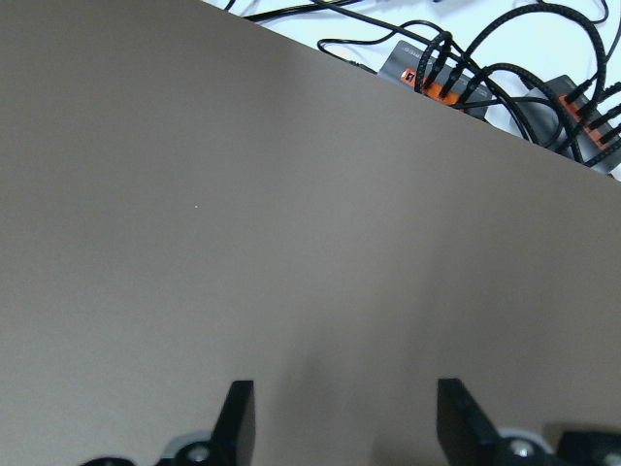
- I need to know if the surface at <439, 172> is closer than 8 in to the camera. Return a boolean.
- false
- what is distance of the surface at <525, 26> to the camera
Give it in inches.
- 16.1 in
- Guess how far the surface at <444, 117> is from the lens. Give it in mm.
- 290 mm
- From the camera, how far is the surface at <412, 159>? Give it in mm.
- 277 mm
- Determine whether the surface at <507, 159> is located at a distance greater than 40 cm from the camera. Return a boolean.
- false
